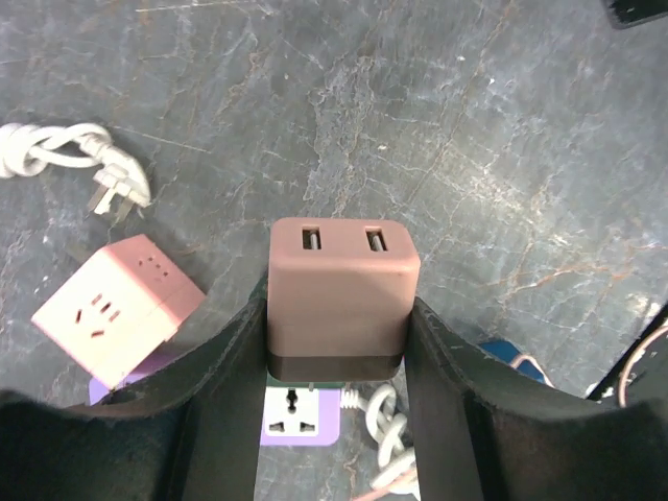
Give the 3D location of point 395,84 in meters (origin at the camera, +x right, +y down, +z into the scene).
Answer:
(0.038, -0.104, 0.282)

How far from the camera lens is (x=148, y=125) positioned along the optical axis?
0.29 meters

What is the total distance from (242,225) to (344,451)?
178 millimetres

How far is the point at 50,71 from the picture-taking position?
280 millimetres

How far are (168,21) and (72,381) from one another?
0.813ft

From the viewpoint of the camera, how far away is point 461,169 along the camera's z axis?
29.1 centimetres

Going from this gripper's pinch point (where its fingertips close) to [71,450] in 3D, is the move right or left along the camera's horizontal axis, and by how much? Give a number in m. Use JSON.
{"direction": "left", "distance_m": 0.026}

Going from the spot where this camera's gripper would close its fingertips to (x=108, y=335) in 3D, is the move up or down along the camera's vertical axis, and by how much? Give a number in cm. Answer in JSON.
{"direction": "down", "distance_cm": 2.7}

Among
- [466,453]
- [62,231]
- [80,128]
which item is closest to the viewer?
[466,453]

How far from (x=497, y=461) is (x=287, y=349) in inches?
3.01

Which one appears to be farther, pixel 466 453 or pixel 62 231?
pixel 62 231

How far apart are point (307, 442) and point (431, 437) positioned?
0.693 ft

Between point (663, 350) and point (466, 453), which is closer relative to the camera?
point (466, 453)

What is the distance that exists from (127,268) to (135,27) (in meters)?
0.15

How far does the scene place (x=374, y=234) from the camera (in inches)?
5.17

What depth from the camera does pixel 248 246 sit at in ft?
0.98

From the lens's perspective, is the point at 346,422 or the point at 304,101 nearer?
the point at 304,101

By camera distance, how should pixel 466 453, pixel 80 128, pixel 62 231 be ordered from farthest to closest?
pixel 62 231 > pixel 80 128 > pixel 466 453

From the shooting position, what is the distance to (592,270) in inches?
11.94

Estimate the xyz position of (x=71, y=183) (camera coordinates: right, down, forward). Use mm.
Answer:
(-169, -43, 291)

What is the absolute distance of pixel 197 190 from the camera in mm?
293

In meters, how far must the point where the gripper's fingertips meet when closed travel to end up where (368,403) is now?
0.18

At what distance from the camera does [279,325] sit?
4.86 inches

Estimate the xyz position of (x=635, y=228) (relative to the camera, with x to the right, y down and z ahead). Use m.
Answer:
(0.204, -0.015, 0.299)

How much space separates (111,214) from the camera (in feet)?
0.97

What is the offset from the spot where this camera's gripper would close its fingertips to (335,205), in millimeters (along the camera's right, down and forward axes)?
(0, -49, 146)

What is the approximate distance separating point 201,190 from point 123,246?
2.39 inches
